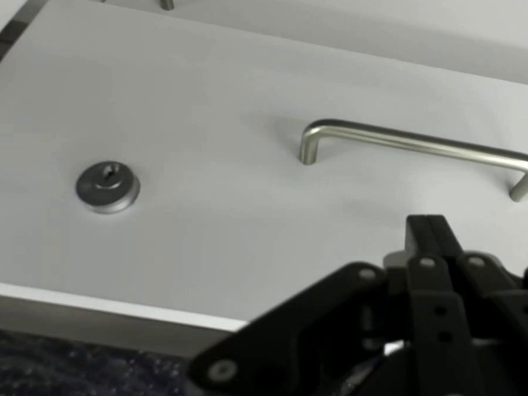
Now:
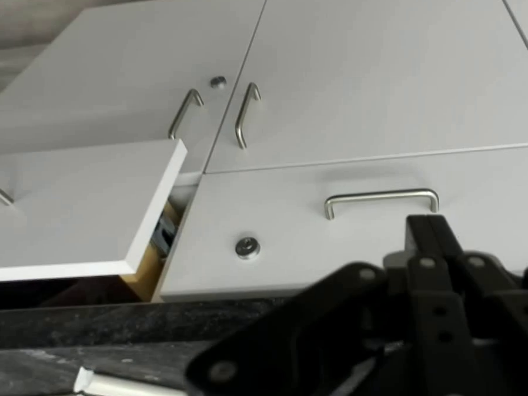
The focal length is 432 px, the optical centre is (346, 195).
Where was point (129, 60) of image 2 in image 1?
out of view
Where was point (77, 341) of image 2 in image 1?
out of view
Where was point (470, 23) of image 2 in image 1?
out of view
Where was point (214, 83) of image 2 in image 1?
out of view
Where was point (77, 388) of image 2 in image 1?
out of view
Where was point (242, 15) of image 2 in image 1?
out of view
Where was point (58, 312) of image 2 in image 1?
out of view
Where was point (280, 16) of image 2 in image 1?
out of view
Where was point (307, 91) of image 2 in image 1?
out of view
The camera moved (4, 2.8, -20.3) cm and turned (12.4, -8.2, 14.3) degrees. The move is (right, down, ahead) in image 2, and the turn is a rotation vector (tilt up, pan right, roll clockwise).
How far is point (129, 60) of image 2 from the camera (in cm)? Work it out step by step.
Match in image 1: out of view, so can't triangulate
Estimated depth ≈ 72.0 cm
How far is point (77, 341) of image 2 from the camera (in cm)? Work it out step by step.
Match in image 1: out of view, so can't triangulate
Estimated depth ≈ 37.2 cm
